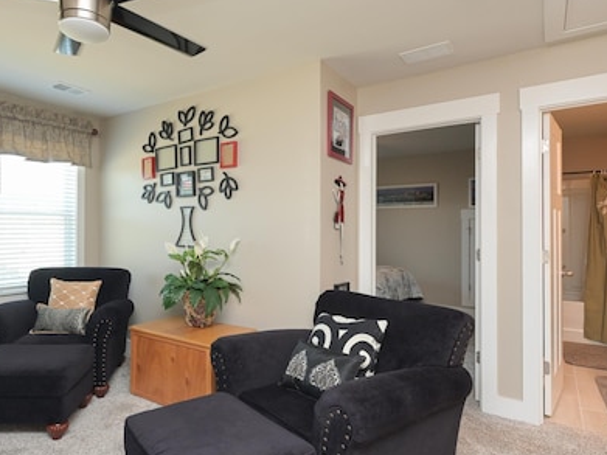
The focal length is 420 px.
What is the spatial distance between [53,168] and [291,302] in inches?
105

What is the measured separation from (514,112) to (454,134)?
7.50ft

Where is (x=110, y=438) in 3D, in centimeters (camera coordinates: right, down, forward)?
(-110, 120, 225)

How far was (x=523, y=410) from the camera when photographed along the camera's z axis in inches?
117

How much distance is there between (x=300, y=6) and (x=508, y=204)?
184 centimetres

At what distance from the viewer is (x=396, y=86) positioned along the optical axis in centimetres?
335

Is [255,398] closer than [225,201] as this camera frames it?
Yes

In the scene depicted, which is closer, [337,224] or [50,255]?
[337,224]

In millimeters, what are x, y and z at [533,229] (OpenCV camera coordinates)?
(1382, 8, 2927)

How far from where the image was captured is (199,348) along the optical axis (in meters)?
2.55

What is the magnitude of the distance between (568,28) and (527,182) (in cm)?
88

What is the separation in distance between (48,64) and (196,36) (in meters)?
1.18

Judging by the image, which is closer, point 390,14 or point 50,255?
point 390,14

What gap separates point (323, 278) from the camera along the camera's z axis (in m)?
2.95

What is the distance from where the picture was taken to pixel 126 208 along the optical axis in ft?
12.8

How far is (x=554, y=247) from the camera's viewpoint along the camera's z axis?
321cm

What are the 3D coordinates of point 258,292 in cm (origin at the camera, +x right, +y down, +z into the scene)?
(-36, 48, 312)

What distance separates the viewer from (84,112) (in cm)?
388

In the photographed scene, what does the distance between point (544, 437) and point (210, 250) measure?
2.37 m

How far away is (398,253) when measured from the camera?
661 cm

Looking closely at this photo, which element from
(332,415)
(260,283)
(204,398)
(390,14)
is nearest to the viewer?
(332,415)

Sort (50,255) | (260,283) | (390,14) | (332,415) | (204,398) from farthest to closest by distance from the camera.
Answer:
(50,255) > (260,283) > (390,14) > (204,398) > (332,415)

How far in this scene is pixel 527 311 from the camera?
2.96 meters
